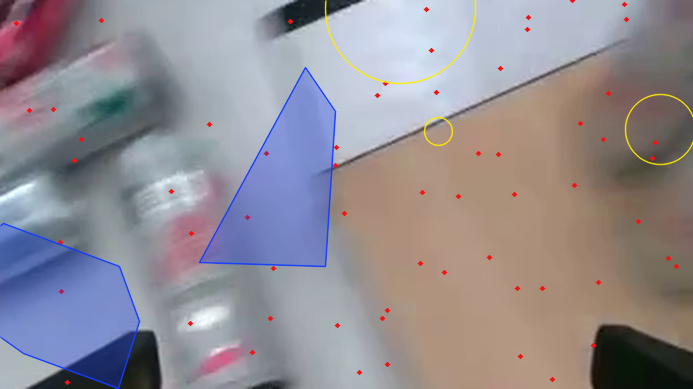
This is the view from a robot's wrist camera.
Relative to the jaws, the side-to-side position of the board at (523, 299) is 3.7 inches right.
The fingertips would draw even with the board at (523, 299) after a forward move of 8.2 inches.
